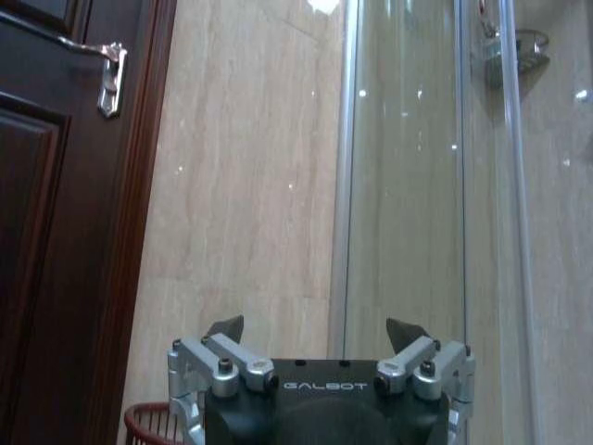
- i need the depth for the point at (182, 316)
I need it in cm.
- 67.2 centimeters
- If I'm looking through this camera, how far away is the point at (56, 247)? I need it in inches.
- 26.0 inches
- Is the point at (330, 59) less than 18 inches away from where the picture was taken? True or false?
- False
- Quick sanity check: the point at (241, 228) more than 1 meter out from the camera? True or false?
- False
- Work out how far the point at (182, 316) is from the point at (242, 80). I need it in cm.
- 47.5 centimeters
